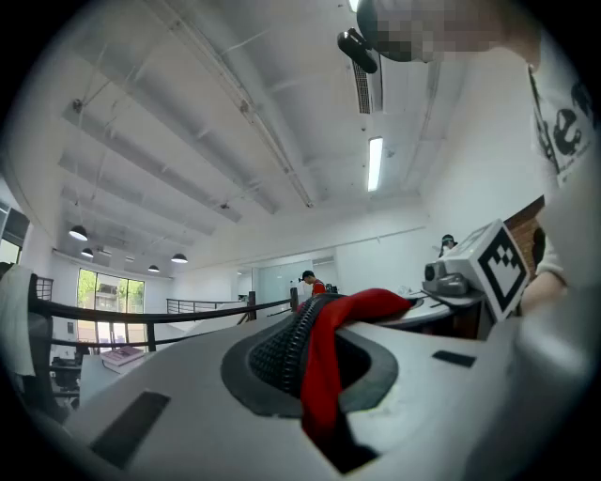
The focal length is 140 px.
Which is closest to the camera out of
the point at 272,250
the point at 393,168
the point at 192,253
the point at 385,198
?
the point at 393,168

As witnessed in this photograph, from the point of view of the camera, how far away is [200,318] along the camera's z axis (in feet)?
3.74

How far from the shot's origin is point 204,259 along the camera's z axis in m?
5.04

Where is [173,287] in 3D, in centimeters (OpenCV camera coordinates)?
(-648.8, 233.0, 546.3)

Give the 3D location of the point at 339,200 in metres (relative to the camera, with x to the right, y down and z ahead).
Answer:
(1.031, -1.153, 3.827)

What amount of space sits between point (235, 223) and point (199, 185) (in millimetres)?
1932

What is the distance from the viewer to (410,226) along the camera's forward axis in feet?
10.03

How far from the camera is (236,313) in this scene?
1637mm

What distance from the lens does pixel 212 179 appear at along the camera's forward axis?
2.98 m

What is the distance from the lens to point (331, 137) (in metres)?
2.17

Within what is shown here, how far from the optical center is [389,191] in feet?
11.14

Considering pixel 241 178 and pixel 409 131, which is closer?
pixel 409 131

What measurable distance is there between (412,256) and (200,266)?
7203 millimetres

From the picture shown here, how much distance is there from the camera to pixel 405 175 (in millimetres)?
2765

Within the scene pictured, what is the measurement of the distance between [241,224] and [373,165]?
434.8cm

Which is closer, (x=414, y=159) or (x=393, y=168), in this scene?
(x=414, y=159)

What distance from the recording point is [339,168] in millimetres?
2872

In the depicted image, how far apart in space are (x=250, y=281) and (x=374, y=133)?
21.356 feet

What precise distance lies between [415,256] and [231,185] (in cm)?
489.7

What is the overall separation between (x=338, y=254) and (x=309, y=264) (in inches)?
94.00

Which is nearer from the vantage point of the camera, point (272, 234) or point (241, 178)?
point (241, 178)

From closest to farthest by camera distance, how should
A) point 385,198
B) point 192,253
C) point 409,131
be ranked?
1. point 409,131
2. point 385,198
3. point 192,253

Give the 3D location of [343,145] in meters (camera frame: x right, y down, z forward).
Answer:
(0.761, -1.817, 2.315)
